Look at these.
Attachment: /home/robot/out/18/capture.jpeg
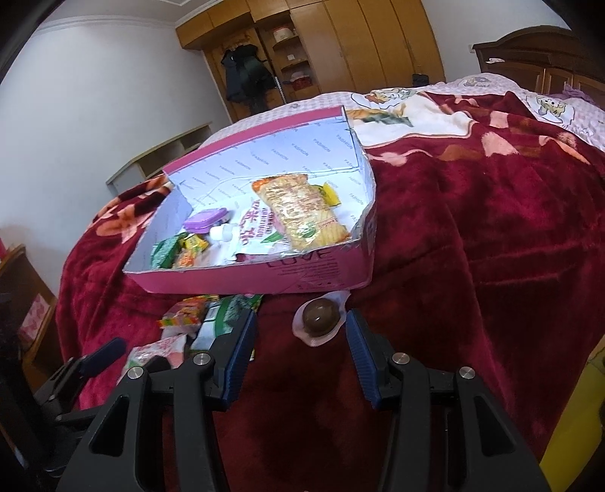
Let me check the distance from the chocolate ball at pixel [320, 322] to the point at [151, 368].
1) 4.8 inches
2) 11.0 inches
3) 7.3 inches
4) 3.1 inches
1
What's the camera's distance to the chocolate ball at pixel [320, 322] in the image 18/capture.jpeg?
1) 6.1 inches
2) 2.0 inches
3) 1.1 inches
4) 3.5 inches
1
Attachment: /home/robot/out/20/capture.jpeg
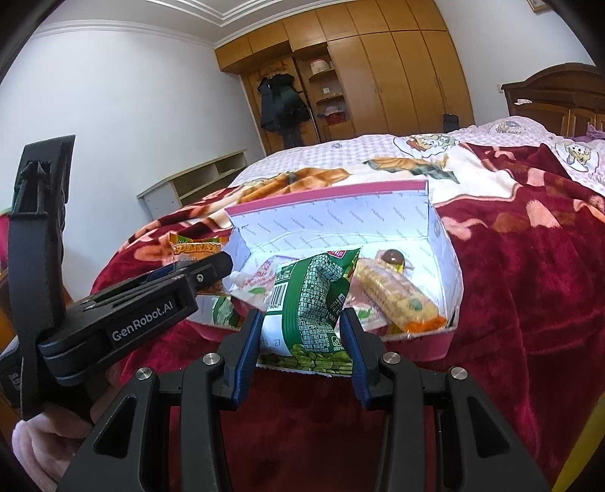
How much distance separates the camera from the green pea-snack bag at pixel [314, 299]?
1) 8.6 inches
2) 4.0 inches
2
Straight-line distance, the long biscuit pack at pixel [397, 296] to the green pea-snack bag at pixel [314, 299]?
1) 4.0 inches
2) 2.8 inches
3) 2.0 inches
1
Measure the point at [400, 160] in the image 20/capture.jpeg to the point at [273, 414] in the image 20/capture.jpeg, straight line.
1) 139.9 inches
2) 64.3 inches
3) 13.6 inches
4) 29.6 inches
4
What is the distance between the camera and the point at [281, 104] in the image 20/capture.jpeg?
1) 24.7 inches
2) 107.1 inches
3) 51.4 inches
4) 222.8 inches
2
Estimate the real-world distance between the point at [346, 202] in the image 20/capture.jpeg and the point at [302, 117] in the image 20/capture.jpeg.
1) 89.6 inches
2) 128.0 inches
2
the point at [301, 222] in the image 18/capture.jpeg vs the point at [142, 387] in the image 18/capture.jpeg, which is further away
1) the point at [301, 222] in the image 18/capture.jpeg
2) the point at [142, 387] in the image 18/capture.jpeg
1
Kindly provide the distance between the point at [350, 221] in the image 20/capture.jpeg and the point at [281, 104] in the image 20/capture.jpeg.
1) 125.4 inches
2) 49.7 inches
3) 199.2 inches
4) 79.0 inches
1
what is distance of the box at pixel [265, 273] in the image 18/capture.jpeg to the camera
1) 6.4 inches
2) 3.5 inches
1
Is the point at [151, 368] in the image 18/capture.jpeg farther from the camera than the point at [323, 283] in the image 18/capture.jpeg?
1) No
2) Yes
1
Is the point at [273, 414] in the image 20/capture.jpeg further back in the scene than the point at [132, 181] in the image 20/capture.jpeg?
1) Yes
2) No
2
